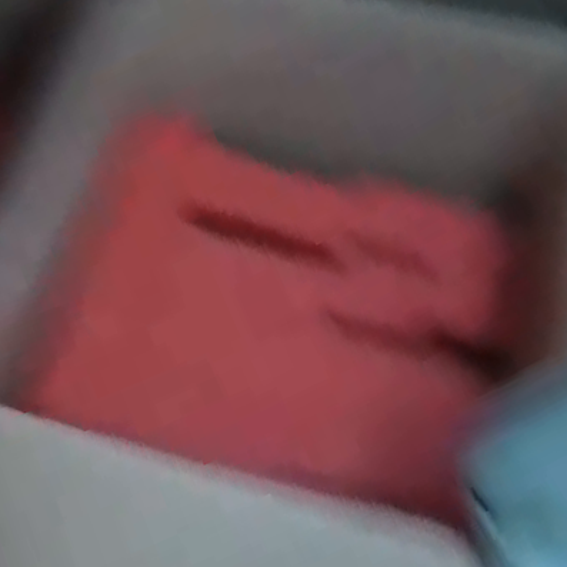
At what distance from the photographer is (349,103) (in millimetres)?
1014

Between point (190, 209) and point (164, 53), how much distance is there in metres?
0.192

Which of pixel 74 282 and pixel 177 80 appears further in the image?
pixel 74 282

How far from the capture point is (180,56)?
90.5 cm

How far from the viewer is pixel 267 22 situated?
0.903 meters

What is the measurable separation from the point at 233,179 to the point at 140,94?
0.564 feet

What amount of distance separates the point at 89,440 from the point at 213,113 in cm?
45.7

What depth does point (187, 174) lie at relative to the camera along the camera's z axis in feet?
3.340

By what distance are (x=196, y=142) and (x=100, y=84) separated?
5.27 inches

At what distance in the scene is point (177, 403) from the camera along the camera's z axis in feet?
3.544

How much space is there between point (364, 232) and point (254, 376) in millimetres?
218

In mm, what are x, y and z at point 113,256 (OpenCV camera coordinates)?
(-192, -31, 1041)

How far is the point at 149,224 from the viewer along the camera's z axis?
102.2 cm

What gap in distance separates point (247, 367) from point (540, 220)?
37.9 cm

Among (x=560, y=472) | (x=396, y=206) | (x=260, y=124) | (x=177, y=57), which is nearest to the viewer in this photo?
(x=560, y=472)

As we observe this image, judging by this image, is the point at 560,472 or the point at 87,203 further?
the point at 87,203

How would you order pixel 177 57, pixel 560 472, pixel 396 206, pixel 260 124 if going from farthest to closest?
pixel 396 206, pixel 260 124, pixel 177 57, pixel 560 472

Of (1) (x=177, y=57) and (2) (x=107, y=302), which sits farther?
(2) (x=107, y=302)

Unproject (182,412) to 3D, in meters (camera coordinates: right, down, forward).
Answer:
(-0.118, 0.146, 1.081)

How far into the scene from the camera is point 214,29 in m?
0.899

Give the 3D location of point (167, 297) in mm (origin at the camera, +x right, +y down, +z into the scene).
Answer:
(-132, 15, 1056)

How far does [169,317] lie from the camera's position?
106.6 centimetres

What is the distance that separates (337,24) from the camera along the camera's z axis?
93.0cm
